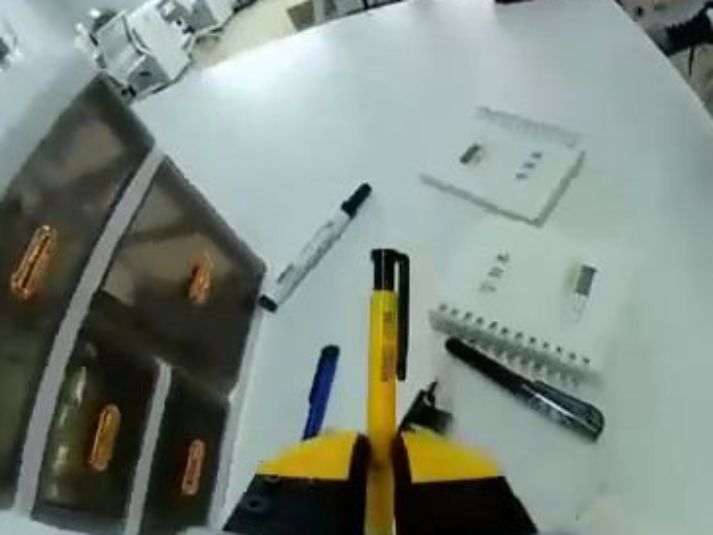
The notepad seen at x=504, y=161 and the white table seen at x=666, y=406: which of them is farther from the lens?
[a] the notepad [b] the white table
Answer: [a]
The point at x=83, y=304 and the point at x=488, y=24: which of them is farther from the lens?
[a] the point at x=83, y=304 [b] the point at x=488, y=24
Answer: [b]
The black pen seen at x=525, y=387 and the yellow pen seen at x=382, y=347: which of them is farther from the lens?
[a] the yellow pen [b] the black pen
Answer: [b]
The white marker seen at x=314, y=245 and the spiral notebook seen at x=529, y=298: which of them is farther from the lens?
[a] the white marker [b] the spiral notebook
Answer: [a]
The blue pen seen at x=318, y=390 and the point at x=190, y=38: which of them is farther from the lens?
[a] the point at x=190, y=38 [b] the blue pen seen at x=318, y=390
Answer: [a]
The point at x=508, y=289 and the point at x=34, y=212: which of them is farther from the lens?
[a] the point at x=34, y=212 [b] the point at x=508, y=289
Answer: [b]
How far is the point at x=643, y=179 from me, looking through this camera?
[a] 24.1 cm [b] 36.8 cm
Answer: [a]
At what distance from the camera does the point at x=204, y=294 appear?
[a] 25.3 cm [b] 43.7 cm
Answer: [a]
